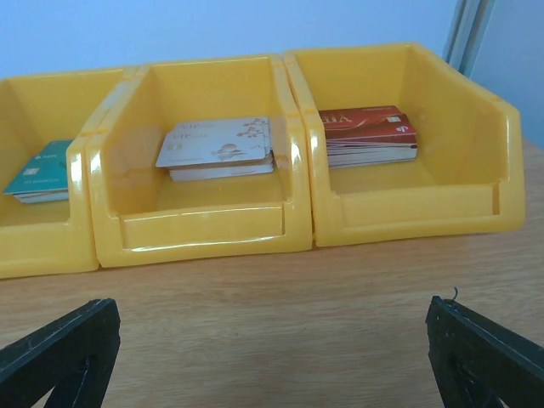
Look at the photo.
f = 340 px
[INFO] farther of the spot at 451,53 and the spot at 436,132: spot at 451,53
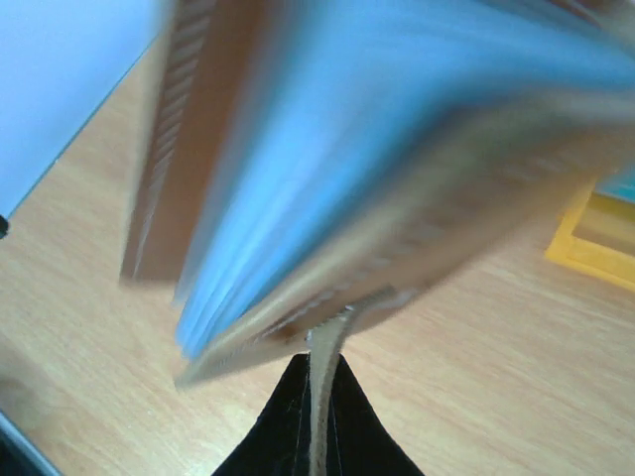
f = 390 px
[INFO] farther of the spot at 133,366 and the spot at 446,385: spot at 133,366
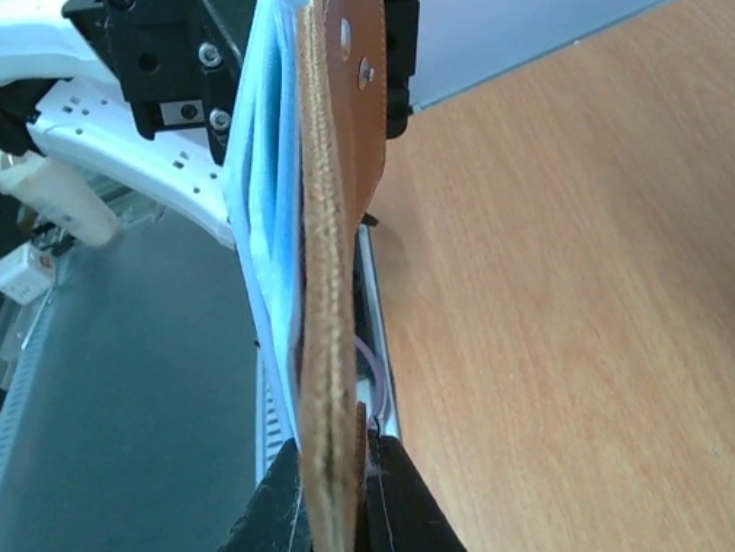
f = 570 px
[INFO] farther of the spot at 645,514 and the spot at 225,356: spot at 225,356
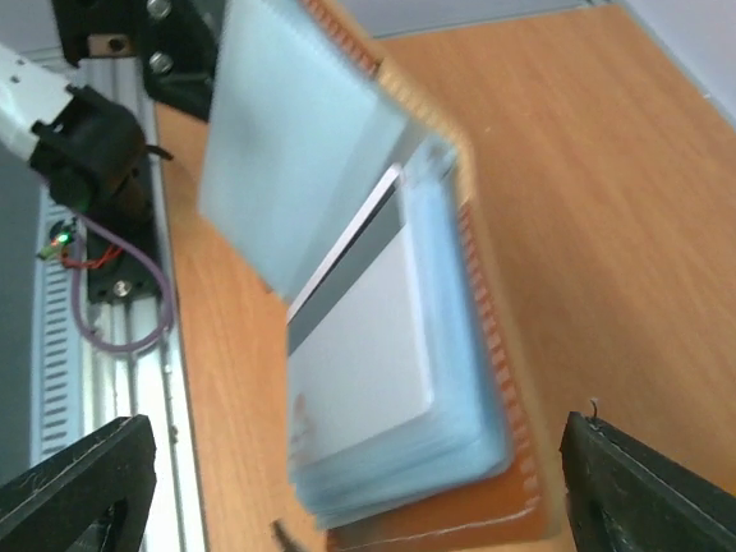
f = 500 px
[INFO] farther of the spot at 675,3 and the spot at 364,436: spot at 675,3
